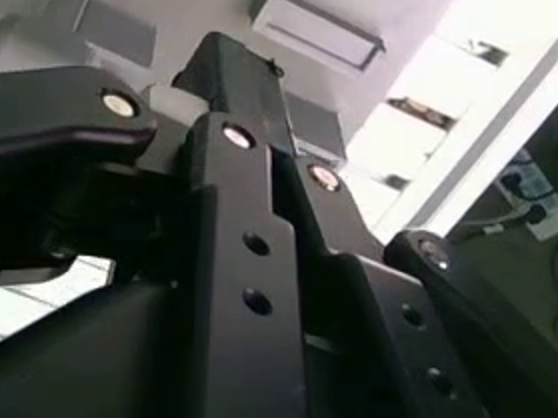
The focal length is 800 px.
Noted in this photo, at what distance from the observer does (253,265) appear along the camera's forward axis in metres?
0.09

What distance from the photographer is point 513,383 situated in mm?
112

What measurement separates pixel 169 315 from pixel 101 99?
39 millimetres

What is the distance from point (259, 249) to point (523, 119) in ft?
1.04

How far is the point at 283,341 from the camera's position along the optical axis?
85 millimetres

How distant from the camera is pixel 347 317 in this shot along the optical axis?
0.336ft

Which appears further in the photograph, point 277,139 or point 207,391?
point 277,139

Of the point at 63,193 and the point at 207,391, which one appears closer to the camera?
the point at 207,391

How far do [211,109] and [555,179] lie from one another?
135.7 cm

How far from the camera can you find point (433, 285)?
0.400ft

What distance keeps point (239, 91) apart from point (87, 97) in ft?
0.13

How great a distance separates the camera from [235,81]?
5.85 inches

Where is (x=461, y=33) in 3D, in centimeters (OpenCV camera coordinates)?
(8.1, -7.9, 36.1)

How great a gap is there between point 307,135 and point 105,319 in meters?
0.26

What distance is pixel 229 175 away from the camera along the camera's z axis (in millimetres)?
111

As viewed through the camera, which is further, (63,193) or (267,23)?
(267,23)

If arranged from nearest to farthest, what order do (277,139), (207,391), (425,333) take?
(207,391)
(425,333)
(277,139)

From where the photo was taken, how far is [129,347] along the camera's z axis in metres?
0.08

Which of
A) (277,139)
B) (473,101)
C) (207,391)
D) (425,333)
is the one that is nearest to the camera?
(207,391)

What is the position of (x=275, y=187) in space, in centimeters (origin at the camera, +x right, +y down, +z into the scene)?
(-0.1, -0.4, 13.2)

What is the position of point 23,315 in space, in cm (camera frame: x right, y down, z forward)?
(-14.9, 6.2, 45.6)

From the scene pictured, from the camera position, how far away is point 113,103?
0.12 metres
